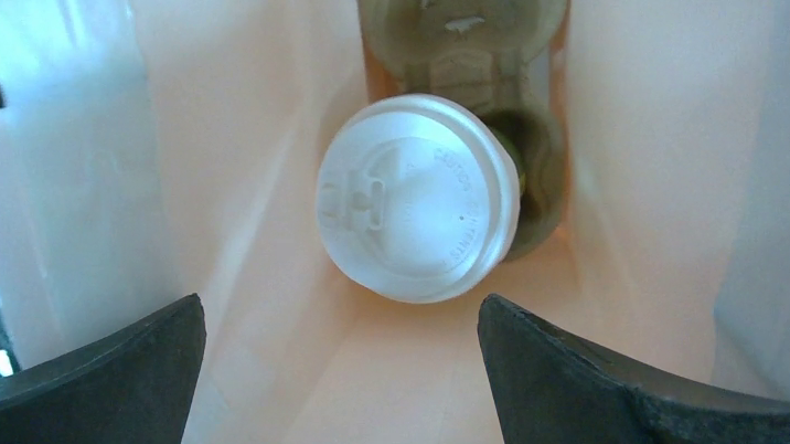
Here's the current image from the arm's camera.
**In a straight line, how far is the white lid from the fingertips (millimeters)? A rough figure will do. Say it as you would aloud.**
Sixty-four millimetres

